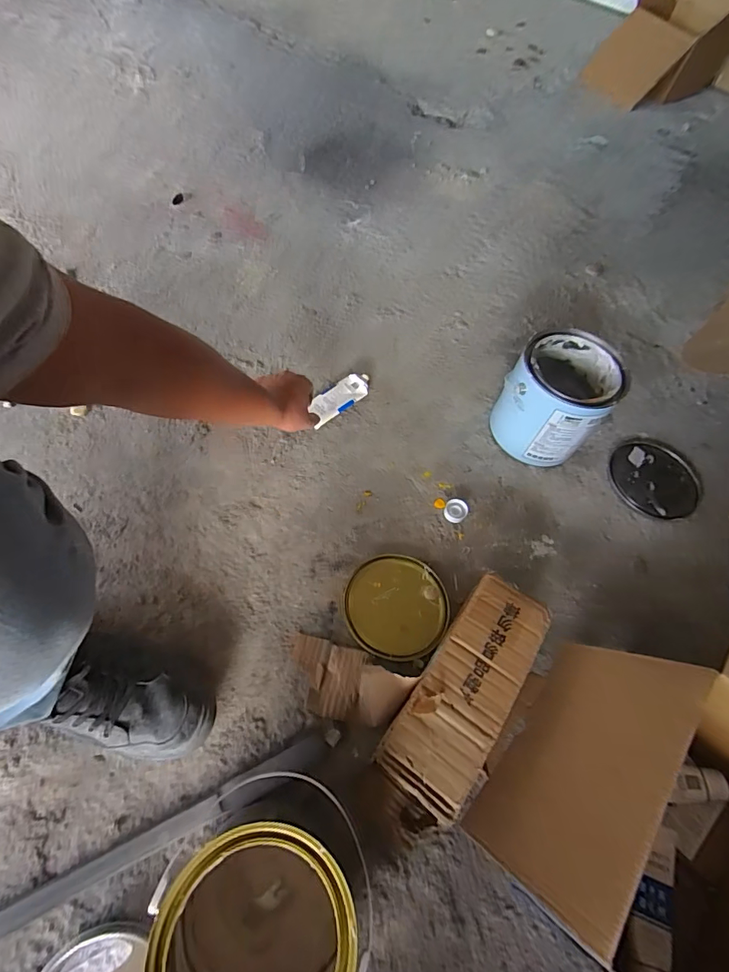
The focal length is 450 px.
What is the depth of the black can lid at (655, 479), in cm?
76.5
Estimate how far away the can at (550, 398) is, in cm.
73.4
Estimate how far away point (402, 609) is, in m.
0.613
